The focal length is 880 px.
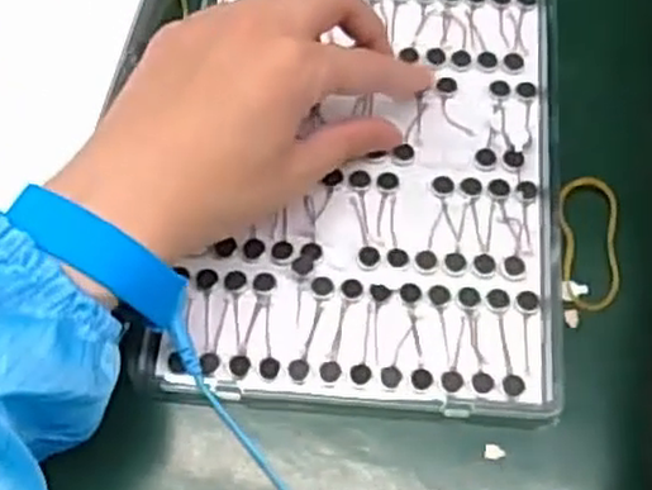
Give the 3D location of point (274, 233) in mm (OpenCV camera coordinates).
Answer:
(-21, -5, 368)

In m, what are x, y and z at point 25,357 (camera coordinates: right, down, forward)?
(-0.090, 0.034, 0.267)

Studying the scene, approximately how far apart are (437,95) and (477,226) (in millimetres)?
66

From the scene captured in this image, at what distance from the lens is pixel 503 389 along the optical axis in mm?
338

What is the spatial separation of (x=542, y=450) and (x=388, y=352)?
2.76 inches

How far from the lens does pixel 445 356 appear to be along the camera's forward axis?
1.132ft

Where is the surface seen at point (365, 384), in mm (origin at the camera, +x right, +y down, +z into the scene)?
(16, 54, 340)

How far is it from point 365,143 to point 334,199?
0.03 meters

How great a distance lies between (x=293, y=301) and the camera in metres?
0.36

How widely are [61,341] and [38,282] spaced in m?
0.02

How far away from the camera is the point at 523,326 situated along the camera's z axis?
1.149 feet

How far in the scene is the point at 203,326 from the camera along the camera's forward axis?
1.159ft

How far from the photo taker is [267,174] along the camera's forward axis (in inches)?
13.02

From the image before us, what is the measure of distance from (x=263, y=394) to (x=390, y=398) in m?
0.05

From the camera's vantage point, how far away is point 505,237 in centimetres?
36.4

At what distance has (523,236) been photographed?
0.36 metres

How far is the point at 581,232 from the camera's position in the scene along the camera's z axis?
1.216 feet
